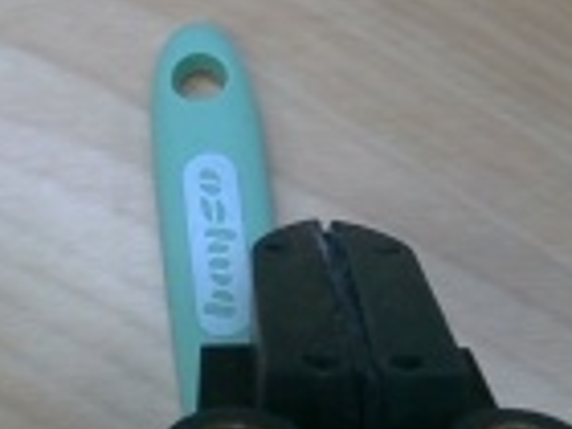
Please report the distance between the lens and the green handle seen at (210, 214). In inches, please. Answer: roughly 4.6 inches
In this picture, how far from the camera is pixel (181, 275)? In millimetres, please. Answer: roughly 115 millimetres
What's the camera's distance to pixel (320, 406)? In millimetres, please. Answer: roughly 75 millimetres
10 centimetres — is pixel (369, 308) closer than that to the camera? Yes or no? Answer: yes
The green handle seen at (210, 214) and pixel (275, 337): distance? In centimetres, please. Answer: roughly 3.9 centimetres
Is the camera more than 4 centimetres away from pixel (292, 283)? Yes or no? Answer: yes
